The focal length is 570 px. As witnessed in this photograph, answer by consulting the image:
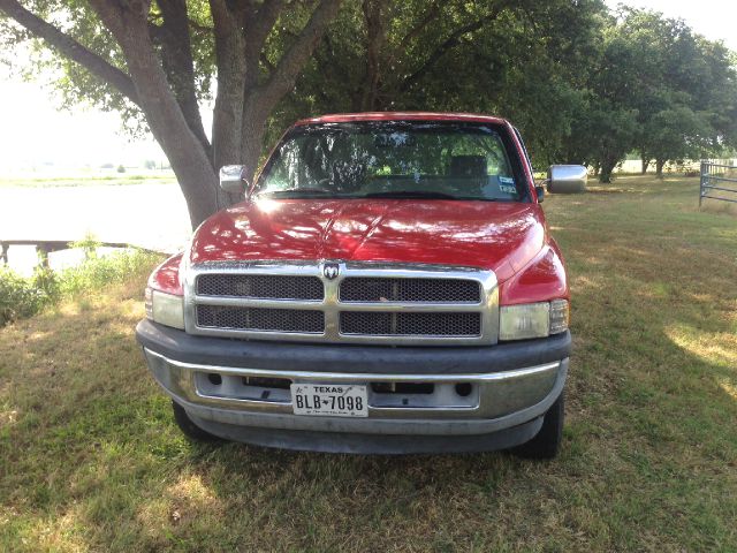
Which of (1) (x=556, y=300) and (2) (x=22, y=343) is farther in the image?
(2) (x=22, y=343)

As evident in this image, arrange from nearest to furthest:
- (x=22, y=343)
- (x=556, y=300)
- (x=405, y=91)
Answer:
(x=556, y=300)
(x=22, y=343)
(x=405, y=91)

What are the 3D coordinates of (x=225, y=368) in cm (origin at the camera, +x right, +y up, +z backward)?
(-64, -41, -257)

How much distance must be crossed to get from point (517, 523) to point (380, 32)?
11.6 metres

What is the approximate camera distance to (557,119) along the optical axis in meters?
15.2

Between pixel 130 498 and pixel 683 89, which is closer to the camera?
pixel 130 498

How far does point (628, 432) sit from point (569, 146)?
88.3 ft

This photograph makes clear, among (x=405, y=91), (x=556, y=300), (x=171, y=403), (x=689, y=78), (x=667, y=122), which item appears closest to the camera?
(x=556, y=300)

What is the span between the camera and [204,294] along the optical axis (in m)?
2.66

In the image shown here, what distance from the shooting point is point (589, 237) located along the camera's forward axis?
11.1 metres

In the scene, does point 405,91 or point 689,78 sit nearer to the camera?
point 405,91

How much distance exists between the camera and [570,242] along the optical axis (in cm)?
1054

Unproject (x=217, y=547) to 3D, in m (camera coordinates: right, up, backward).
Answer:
(-0.65, -1.17, -2.47)

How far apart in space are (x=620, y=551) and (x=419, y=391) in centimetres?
108

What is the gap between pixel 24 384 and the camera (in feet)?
13.9

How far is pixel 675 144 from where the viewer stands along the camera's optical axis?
26.5m

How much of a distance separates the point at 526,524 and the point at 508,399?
632 millimetres

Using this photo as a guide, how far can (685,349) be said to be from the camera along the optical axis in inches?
189

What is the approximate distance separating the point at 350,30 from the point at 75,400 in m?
11.6

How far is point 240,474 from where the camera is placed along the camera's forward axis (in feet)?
9.87

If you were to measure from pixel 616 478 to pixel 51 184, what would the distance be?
54940mm

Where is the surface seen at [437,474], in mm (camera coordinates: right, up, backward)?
(361, -1042, -3027)

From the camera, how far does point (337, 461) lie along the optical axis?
3.11 meters
